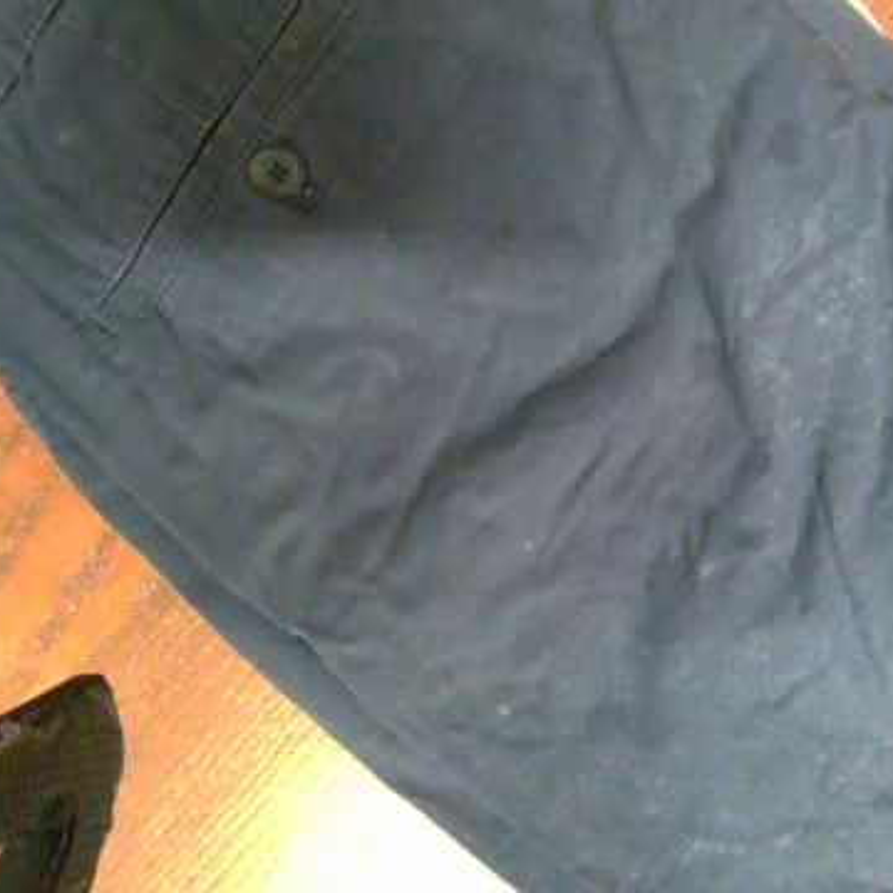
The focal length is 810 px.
**The dark button at <276, 162> gets reached by a sideways scan starting at the image centre if the scan goes which way, right or left?**
Left.

**From the camera's view, which side of the gripper, right or left, is the same side the dark button at <276, 162> is on?**
Left.

